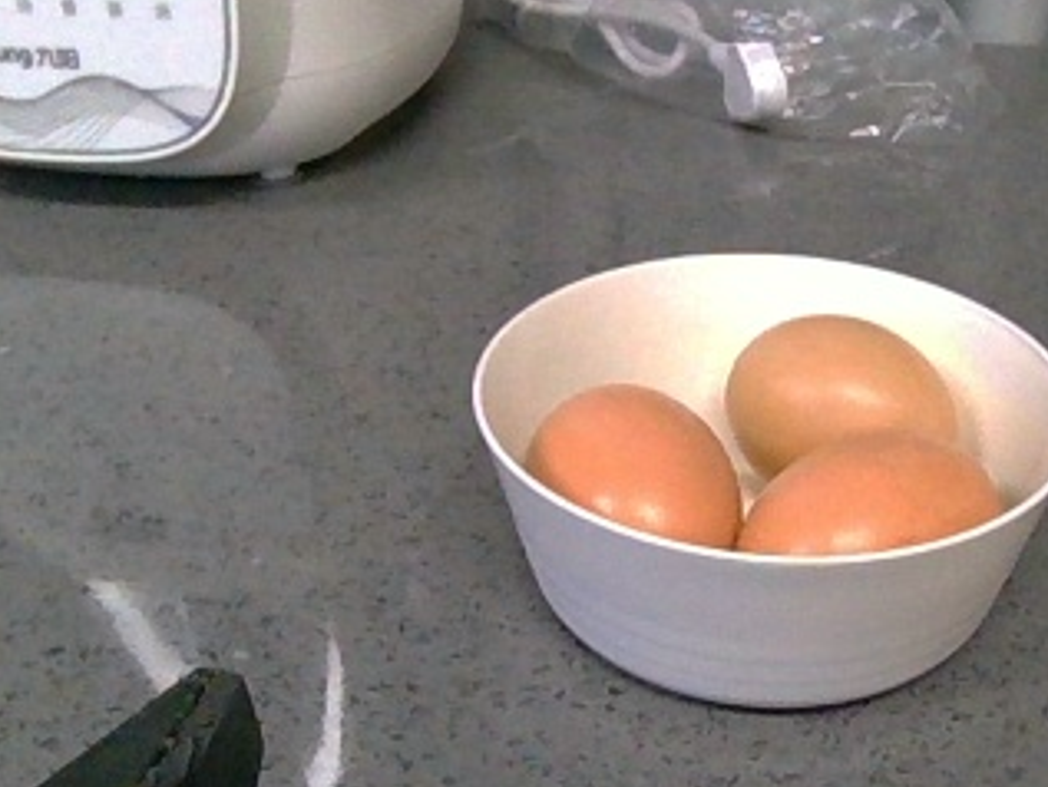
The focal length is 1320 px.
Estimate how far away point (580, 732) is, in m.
0.243
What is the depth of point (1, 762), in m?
0.235
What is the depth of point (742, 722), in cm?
24.5
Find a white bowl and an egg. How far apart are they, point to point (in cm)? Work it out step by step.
White bowl: pixel (712, 623), depth ≈ 22.7 cm
Egg: pixel (626, 451), depth ≈ 25.0 cm
Difference across the image ≈ 3.3 cm
Depth difference = 25.0 - 22.7 = 2.3 cm
Straight-line distance = sqrt(difference across the image^2 + depth difference^2) = sqrt(3.3^2 + 2.3^2) = 4.0 cm
